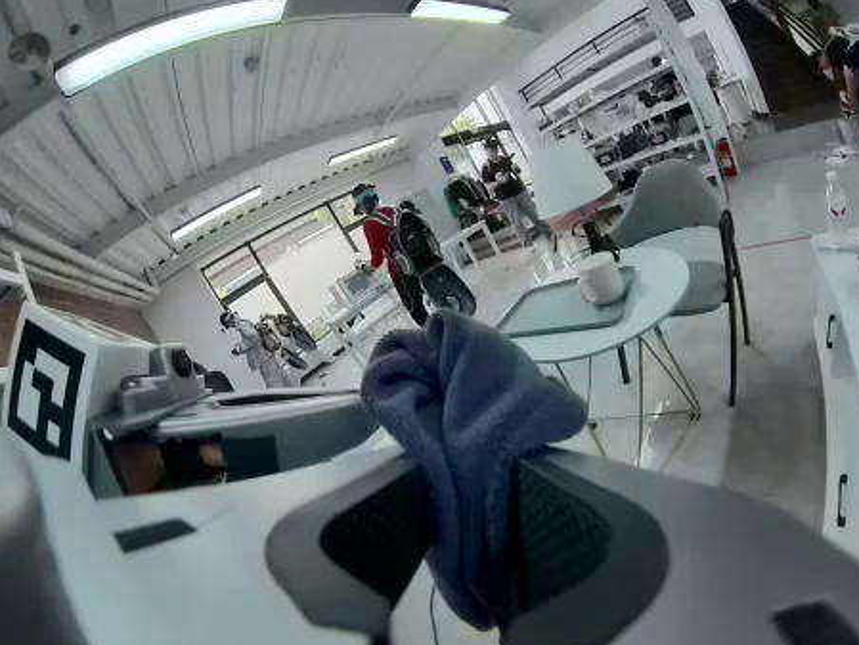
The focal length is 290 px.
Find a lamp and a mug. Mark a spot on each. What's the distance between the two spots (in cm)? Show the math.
Lamp: pixel (569, 180), depth ≈ 65.2 cm
Mug: pixel (599, 280), depth ≈ 55.6 cm
Difference across the image ≈ 25.0 cm
Depth difference = 65.2 − 55.6 = 9.6 cm
Straight-line distance = √(difference across the image² + depth difference²) = √(25.0² + 9.6²) = 26.8 cm
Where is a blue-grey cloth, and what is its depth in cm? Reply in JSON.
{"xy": [463, 399], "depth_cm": 9.6}
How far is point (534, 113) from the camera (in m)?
3.965
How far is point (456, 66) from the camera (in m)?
3.222
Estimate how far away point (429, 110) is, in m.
3.949
